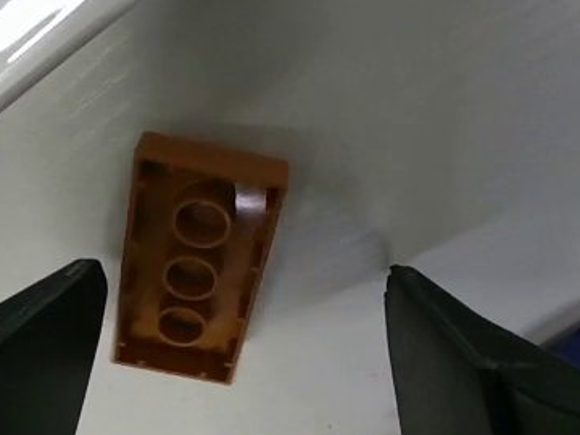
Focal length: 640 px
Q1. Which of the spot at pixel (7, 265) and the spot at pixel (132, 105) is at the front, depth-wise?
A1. the spot at pixel (132, 105)

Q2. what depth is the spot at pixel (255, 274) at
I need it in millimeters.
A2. 145 millimeters

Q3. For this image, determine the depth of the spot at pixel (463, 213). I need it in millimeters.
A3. 147 millimeters

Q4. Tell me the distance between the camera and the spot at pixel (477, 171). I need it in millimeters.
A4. 140 millimeters

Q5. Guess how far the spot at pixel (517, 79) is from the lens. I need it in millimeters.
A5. 128 millimeters

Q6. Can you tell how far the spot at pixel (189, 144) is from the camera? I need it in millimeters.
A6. 135 millimeters

